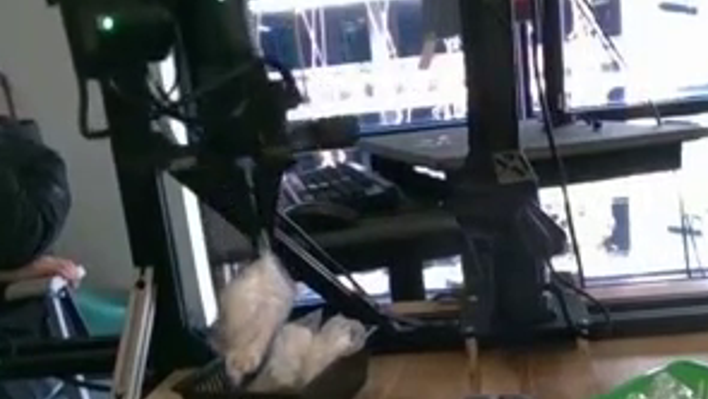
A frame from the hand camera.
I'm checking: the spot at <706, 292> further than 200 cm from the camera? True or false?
false
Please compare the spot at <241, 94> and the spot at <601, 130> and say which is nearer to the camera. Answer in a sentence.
The spot at <241, 94> is closest.
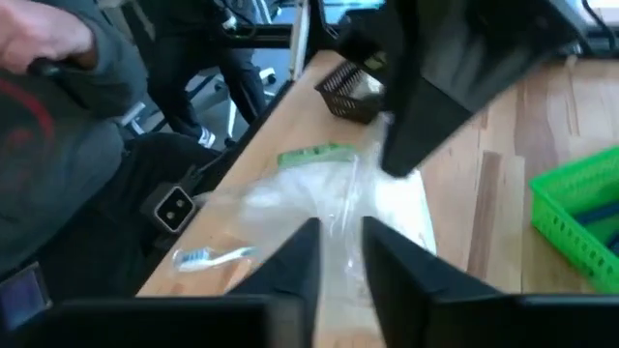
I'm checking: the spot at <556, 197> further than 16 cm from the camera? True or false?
true
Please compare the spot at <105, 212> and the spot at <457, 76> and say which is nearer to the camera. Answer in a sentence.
The spot at <457, 76> is closest.
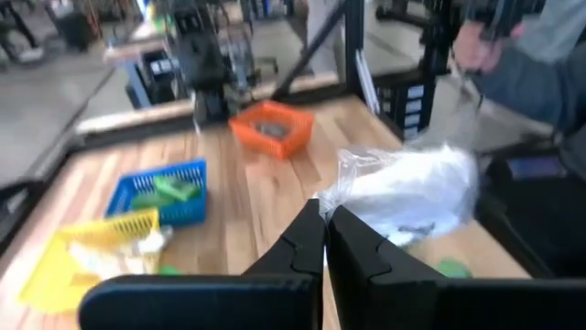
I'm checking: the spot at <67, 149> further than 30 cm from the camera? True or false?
true
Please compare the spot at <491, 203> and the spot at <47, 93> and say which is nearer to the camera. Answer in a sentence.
The spot at <491, 203> is closest.
